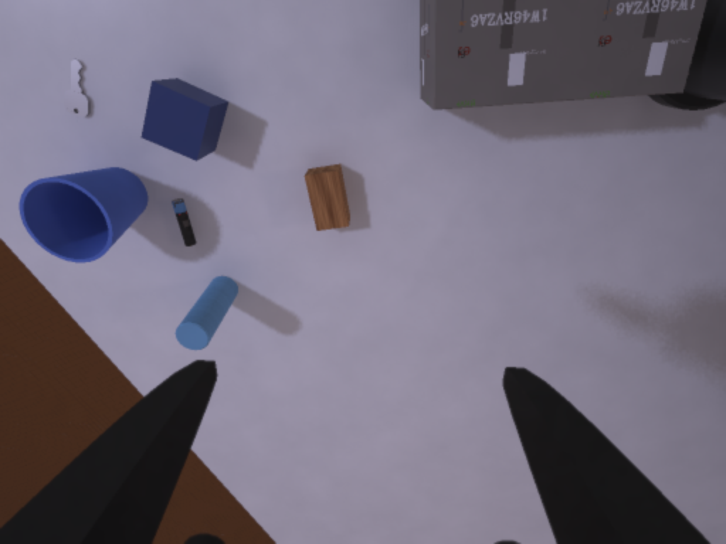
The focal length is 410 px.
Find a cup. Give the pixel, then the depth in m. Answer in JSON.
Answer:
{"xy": [77, 216], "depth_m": 0.355}

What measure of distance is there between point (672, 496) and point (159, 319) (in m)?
0.685

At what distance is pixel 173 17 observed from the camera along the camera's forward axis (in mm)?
315

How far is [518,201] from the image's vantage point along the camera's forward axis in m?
0.374

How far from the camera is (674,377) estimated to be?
460mm

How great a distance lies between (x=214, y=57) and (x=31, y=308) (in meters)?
1.611

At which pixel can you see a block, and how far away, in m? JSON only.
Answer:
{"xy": [328, 197], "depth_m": 0.351}

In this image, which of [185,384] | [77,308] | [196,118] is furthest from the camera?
[77,308]

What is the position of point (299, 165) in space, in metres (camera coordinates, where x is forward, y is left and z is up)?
(0.364, 0.055, 0.094)

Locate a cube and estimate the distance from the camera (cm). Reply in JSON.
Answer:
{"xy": [183, 118], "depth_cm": 30.7}

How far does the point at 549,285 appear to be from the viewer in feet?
1.351

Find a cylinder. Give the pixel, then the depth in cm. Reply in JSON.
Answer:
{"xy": [207, 313], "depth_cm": 35.9}

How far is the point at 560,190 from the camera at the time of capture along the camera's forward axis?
36.8 cm

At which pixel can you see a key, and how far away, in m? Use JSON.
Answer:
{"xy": [77, 92], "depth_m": 0.338}

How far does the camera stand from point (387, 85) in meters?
0.333

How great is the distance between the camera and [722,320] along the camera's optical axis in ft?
1.394

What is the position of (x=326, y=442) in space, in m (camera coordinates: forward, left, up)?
(0.523, 0.046, -0.215)

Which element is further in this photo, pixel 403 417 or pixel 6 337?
pixel 6 337

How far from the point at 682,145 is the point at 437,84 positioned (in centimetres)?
24.3

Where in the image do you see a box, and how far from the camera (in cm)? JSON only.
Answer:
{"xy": [553, 50], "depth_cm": 24.2}

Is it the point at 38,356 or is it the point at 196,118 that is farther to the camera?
the point at 38,356

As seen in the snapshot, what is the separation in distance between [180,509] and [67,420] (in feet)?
2.260

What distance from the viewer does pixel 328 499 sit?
57.4 centimetres
